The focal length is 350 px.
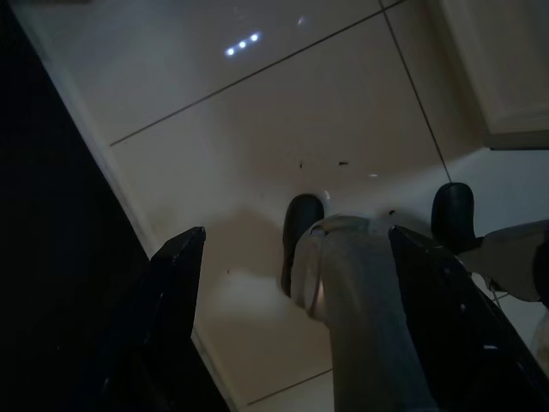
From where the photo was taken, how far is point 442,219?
0.627 metres

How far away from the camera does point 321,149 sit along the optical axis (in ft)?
2.074

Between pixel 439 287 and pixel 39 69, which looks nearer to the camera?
pixel 439 287

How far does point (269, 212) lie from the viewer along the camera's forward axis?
64.2 centimetres

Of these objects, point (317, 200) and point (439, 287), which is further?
point (317, 200)

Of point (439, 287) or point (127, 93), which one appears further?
point (127, 93)

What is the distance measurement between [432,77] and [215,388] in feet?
2.285

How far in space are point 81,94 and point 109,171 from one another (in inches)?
5.58

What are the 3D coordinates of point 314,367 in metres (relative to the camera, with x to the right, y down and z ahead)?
(0.071, 0.312, 0.668)

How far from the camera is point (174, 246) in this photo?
9.6 centimetres

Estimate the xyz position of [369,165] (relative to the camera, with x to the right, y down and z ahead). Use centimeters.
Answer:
(16.6, -7.2, 63.2)

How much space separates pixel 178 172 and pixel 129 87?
0.567 feet

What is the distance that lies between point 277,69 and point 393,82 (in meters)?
0.205

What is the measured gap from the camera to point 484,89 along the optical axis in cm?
58.3

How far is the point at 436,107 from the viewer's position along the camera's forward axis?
607mm

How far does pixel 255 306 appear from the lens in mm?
656

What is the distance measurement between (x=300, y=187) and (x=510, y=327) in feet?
1.859

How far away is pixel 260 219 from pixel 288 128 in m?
0.172

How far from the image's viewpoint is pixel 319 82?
62.2 centimetres

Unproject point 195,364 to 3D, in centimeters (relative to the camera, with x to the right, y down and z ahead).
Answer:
(-15.7, 30.5, 66.4)

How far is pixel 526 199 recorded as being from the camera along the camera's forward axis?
61.4 centimetres
